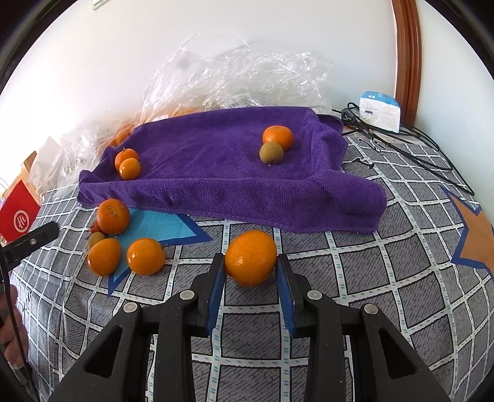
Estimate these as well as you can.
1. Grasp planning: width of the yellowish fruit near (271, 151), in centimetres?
2.8 centimetres
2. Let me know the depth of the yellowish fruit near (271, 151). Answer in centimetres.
20.4 centimetres
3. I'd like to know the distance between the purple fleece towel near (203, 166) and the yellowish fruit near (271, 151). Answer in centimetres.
8.8 centimetres
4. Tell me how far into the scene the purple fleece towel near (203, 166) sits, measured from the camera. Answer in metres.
0.230 metres
